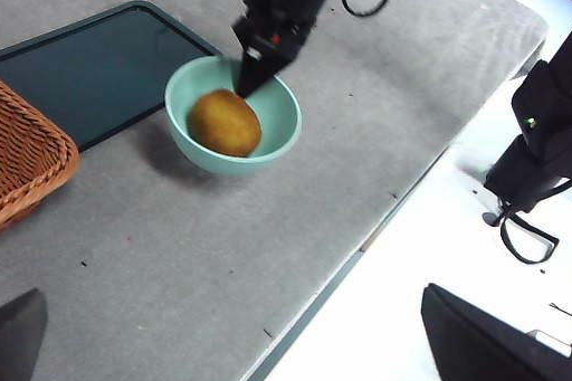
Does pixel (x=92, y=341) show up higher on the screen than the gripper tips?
No.
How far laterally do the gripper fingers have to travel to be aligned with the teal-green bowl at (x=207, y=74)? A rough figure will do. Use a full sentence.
I need to move sideways to line up with the teal-green bowl at (x=207, y=74), and the move is 0.03 m left.
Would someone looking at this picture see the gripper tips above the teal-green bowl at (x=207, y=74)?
No.
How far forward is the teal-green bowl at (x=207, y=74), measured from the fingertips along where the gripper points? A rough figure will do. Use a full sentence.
Along where the gripper points, the separation between its tips and the teal-green bowl at (x=207, y=74) is 0.39 m.
